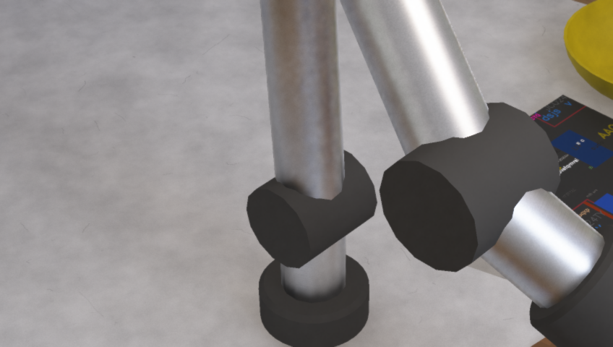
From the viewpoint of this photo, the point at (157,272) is 97.3 centimeters away.
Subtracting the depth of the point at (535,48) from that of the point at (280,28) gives -47.0 centimeters.
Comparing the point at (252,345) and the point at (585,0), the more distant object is the point at (585,0).
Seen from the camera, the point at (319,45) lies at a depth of 76.6 centimeters.
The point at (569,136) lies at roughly 108.1 centimeters from the camera.
